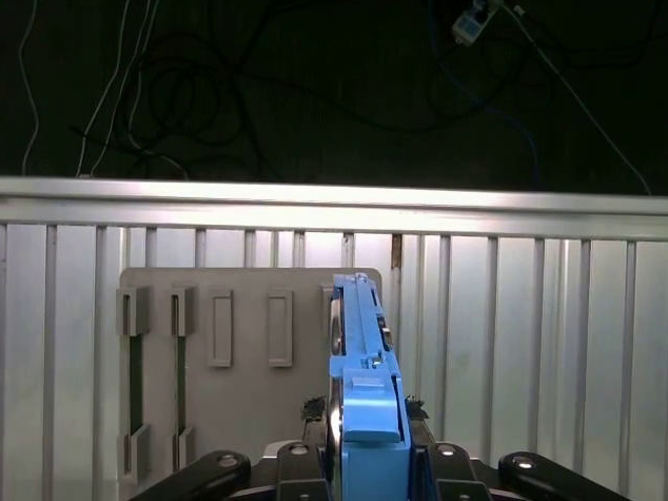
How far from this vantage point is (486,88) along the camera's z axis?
3.835ft

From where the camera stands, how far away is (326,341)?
1.080 ft

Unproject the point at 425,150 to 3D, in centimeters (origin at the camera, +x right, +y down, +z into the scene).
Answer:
(25.6, -28.0, 116.9)

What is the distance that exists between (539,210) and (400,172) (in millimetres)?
848

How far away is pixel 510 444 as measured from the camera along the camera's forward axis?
342mm

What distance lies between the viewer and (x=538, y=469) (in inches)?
3.96

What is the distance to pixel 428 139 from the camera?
116.9cm

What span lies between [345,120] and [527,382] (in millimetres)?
953

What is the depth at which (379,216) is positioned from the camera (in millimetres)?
341

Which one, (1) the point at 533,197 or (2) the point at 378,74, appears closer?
(1) the point at 533,197

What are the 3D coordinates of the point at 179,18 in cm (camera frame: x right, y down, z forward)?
(-43.1, -64.7, 115.9)

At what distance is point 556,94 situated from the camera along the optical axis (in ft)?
3.858

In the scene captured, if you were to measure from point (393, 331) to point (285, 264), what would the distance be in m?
0.103

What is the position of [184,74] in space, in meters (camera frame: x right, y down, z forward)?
(-0.416, -0.491, 1.161)

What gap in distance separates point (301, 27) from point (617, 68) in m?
0.907

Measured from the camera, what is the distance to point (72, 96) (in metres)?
1.169

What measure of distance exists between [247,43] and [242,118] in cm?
20.7

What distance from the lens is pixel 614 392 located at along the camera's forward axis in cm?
34.5

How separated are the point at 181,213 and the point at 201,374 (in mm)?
130

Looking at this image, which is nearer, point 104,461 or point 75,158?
point 104,461

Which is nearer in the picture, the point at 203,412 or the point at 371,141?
the point at 203,412
